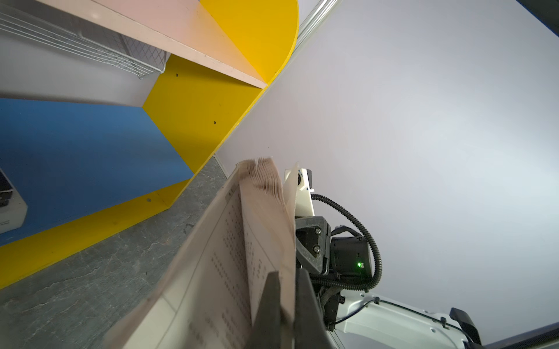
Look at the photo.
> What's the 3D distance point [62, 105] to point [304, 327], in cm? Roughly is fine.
roughly 50 centimetres
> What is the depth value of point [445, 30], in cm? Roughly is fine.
Depth: 54 centimetres.
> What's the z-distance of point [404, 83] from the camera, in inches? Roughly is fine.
I'd say 23 inches.
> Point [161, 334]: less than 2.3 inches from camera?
No
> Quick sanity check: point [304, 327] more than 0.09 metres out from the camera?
No
